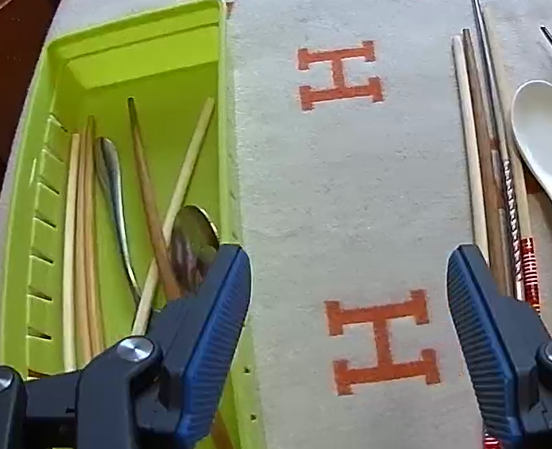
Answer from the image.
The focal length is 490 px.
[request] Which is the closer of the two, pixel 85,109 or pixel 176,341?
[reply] pixel 176,341
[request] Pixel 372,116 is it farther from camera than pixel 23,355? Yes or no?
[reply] yes
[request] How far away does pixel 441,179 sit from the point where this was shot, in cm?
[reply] ~23.2 cm
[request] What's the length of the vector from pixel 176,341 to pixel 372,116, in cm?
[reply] ~19.3 cm
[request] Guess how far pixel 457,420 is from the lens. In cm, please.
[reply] ~19.2 cm
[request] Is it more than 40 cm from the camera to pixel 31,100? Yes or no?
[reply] no
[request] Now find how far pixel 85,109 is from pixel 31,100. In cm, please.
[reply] ~4.8 cm
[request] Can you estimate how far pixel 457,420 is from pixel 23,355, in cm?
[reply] ~19.7 cm
